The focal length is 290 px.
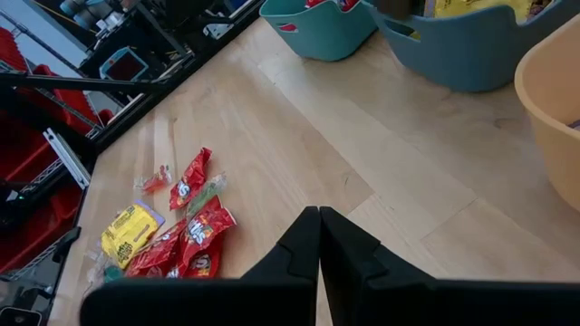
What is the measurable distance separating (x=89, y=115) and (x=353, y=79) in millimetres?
1728

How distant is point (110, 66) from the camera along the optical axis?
2.434 meters

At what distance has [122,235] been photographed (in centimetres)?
36.8

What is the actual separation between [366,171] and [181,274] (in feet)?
0.632

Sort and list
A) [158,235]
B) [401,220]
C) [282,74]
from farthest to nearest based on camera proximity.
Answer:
[282,74] > [158,235] > [401,220]

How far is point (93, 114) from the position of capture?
65.66 inches

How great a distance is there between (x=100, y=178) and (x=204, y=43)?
14.44 inches

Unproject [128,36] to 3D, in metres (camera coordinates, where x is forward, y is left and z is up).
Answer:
(2.619, 1.479, 1.166)

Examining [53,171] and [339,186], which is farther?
[53,171]

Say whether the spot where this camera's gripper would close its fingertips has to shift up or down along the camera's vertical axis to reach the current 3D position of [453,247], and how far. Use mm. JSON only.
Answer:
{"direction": "down", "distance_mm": 31}

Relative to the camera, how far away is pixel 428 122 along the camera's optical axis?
24.1cm

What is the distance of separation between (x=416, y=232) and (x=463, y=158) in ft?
0.209

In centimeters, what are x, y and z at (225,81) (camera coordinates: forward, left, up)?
(54.2, 12.4, 15.7)

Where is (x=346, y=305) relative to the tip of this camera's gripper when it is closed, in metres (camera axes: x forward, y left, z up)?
(-0.038, -0.003, -0.016)

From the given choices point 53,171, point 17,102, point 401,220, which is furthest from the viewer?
point 53,171

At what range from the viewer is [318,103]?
34.0 centimetres

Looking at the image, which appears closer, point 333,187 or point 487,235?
point 487,235

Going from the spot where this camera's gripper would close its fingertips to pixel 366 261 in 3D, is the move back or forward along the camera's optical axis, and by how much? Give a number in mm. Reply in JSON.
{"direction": "back", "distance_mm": 44}

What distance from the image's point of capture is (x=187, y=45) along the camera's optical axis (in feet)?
2.148

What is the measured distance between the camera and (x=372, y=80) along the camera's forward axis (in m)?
0.314

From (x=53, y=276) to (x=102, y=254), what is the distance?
0.430 ft

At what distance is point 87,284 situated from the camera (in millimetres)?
375

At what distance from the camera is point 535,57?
0.134m

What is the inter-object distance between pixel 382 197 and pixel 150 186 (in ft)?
1.178

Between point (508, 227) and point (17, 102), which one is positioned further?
point (17, 102)

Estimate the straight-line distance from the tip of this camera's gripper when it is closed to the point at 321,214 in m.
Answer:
0.013

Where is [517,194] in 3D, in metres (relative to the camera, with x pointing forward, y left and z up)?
(0.174, -0.135, -0.017)
